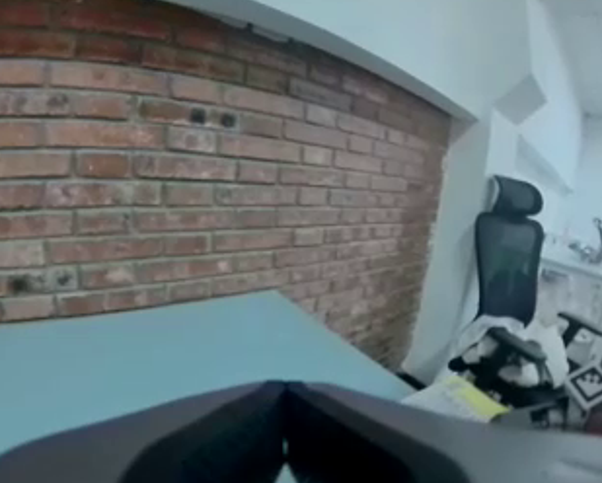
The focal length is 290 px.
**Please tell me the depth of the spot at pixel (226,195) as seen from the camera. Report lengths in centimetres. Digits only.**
67.5

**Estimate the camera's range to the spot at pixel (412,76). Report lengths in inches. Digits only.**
31.1

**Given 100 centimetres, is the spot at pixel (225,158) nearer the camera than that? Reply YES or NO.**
YES

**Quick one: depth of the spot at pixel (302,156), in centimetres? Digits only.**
78.3

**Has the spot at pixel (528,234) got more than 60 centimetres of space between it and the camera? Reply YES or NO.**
YES

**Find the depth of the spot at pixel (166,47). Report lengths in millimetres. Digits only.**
505

